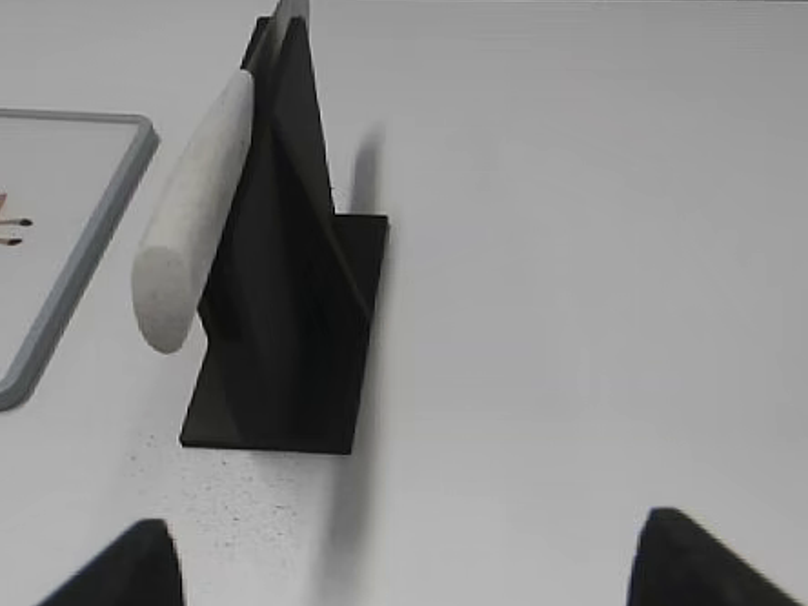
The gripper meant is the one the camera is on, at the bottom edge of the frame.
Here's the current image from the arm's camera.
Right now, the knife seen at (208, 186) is 20.1 cm from the gripper tips.
